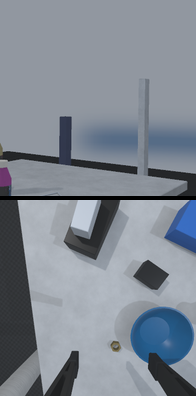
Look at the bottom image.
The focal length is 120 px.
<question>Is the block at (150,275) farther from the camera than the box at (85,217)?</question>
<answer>yep</answer>
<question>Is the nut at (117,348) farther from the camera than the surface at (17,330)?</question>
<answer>nope</answer>
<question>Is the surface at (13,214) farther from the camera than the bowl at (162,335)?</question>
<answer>yep</answer>
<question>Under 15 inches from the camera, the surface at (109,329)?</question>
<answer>yep</answer>
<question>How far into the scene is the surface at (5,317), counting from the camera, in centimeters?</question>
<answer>Its depth is about 105.4 centimeters.</answer>
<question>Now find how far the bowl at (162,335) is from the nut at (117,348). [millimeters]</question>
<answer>Just about 101 millimeters.</answer>
